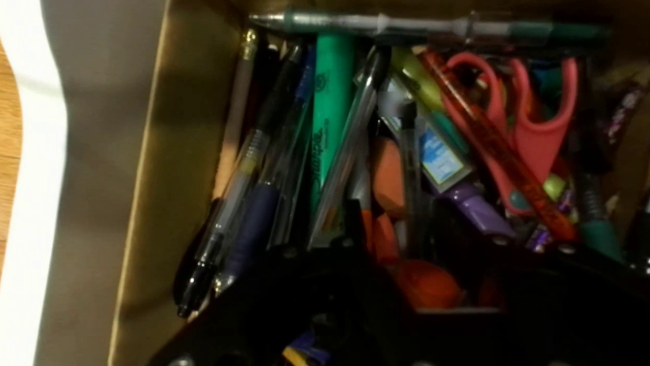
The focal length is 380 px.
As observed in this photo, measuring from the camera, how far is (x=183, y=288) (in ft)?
0.50

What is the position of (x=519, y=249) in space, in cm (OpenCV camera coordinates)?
(6.2, 2.1, 12.2)

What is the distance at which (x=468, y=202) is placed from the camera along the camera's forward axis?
6.21 inches

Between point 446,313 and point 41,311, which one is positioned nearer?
point 446,313

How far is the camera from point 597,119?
0.15 metres

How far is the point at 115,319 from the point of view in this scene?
129mm

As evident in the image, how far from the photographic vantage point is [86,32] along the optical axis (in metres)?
0.12

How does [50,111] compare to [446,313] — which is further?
[50,111]

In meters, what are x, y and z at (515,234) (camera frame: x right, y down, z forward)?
(0.076, 0.021, 0.153)

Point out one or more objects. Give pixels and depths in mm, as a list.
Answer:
- purple-capped bottle [478, 209]: 155 mm
- green grip [577, 34]: 145 mm
- green highlighter [331, 102]: 175 mm

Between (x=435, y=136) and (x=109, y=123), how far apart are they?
0.13m

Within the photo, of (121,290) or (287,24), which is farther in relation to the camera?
(287,24)

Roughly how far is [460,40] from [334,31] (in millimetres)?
51

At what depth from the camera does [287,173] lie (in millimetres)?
177

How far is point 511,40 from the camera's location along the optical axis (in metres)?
0.15

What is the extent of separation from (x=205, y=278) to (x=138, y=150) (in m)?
0.06

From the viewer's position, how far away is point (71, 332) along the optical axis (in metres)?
0.13

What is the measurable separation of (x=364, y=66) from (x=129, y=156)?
10.4 centimetres
